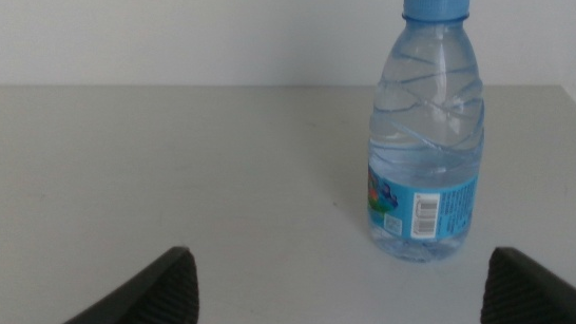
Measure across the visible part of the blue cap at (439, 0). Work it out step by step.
Actual size ≈ 3.0 cm
Endpoints: (404, 0), (468, 0)
Size in pixels = 468 - 404 = 64 px
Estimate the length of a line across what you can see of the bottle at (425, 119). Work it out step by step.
Actual size ≈ 6.1 cm
Endpoints: (370, 118), (482, 121)
Size in pixels = sqrt((482 - 370)^2 + (121 - 118)^2) = 112 px
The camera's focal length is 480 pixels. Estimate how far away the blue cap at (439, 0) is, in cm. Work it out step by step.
Depth = focal length * actual size / size in pixels = 480 * 3.0 / 64 = 22.5 cm
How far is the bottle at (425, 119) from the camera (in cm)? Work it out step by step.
Depth = focal length * actual size / size in pixels = 480 * 6.1 / 112 = 26.1 cm
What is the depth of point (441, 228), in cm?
28.0
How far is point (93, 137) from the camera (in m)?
0.464
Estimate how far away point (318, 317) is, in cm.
27.1
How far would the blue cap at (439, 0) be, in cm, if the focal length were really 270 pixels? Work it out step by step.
Depth = focal length * actual size / size in pixels = 270 * 3.0 / 64 = 12.7 cm
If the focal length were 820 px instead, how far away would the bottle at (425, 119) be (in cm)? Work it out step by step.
Depth = focal length * actual size / size in pixels = 820 * 6.1 / 112 = 44.7 cm
